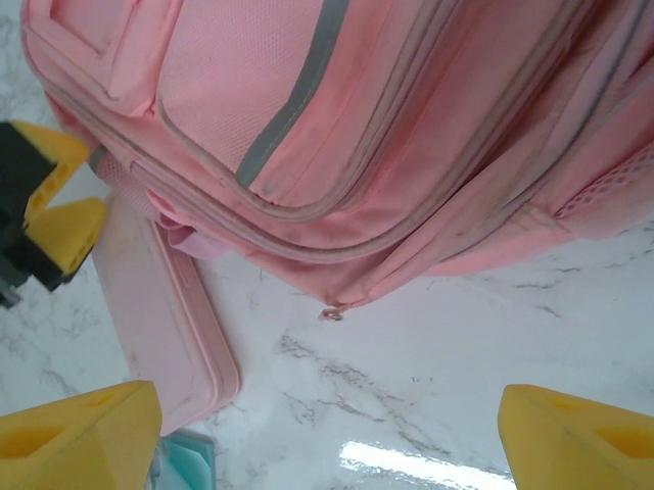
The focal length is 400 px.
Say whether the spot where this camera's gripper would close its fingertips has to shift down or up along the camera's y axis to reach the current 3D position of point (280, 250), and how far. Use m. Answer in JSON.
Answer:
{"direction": "up", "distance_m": 0.034}

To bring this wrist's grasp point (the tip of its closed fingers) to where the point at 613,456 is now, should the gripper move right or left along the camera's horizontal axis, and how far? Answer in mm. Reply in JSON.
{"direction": "right", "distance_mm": 43}

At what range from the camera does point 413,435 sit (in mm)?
228

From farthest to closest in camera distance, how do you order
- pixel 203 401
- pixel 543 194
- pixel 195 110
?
pixel 203 401, pixel 195 110, pixel 543 194

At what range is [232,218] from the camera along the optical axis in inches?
8.00

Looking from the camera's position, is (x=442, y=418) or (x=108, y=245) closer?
(x=442, y=418)

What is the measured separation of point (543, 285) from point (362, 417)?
13.0cm

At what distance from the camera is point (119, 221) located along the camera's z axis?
32.8 centimetres

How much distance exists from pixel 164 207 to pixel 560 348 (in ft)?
0.761

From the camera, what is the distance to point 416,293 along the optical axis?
0.748 ft

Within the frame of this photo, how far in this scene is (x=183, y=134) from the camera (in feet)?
0.704

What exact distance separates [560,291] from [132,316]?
0.974ft

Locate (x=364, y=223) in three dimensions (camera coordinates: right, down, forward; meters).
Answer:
(0.016, -0.011, 0.177)

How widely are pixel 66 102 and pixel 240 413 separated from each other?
26.1cm

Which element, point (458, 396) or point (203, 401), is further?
point (203, 401)

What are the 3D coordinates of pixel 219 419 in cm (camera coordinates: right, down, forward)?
(-8.4, 13.3, 31.1)

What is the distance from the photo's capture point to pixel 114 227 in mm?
332

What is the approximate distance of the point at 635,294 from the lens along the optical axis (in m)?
0.175

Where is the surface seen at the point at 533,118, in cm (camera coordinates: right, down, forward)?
(7.8, -4.9, 15.1)

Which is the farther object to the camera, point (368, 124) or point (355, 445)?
point (355, 445)

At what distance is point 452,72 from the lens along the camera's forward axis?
15.2 cm

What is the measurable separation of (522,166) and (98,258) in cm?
33.4

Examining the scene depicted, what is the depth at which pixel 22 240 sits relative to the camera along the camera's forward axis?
30.0 cm

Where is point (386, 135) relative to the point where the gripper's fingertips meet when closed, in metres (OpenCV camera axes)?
(0.023, -0.080, 0.065)

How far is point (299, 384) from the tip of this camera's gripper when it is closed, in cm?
18.7

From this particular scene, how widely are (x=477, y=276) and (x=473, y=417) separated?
0.074 meters

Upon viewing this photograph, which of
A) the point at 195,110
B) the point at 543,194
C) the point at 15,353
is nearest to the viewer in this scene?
the point at 543,194
